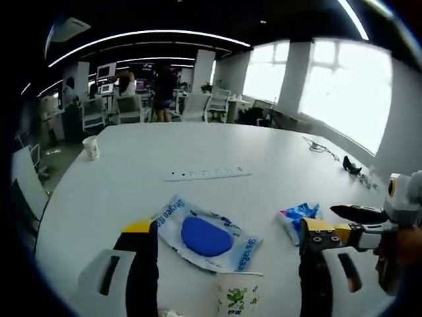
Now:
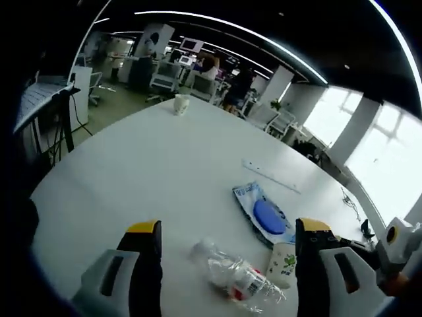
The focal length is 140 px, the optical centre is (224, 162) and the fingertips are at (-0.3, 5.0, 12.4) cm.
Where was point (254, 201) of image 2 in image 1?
[180, 224]
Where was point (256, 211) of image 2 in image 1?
[185, 235]
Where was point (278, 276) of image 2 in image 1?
[227, 316]
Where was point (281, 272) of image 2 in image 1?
[228, 312]
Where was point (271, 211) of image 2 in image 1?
[206, 225]
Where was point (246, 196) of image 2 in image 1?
[168, 222]
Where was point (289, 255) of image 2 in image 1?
[231, 290]
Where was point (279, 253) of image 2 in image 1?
[220, 289]
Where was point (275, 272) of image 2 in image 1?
[222, 312]
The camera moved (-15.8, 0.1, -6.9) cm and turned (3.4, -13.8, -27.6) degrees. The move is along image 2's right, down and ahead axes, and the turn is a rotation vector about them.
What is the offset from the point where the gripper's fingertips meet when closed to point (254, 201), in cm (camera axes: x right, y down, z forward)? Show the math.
Same point in image 1: (180, 224)
Lens distortion: too large to triangulate
Depth by eye: about 34.3 cm
Right of the camera: about 7.7 cm
Down from the camera: about 10.0 cm
Offset = (right, down, depth) - fingertips = (7.7, 10.0, 34.3) - (-0.3, 5.0, 12.4) = (8.0, 5.0, 21.9) cm
Between the fingers? no
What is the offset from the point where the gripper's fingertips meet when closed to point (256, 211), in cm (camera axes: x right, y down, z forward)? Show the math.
Same point in image 1: (185, 235)
Lens distortion: too large to triangulate
Depth by eye: about 31.2 cm
Right of the camera: about 7.6 cm
Down from the camera: about 11.5 cm
Offset = (right, down, depth) - fingertips = (7.6, 11.5, 31.2) - (-0.3, 5.0, 12.4) = (7.9, 6.5, 18.8) cm
Between the fingers? no
